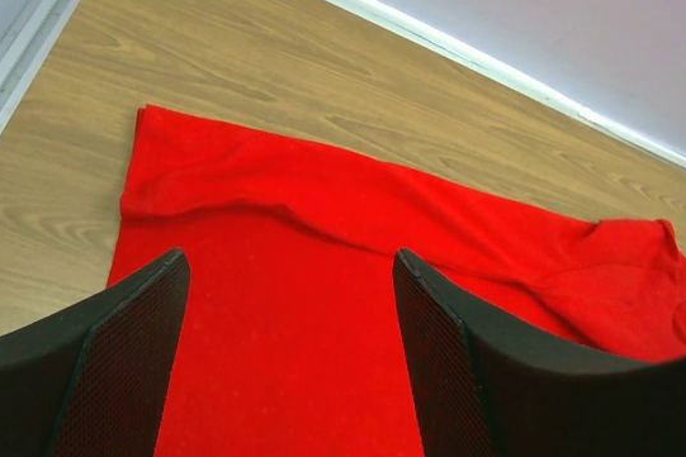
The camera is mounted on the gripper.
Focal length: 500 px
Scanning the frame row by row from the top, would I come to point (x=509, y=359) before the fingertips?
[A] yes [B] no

B

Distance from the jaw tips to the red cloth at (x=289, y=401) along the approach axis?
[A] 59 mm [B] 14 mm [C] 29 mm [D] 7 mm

C

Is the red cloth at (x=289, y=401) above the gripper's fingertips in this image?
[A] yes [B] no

B

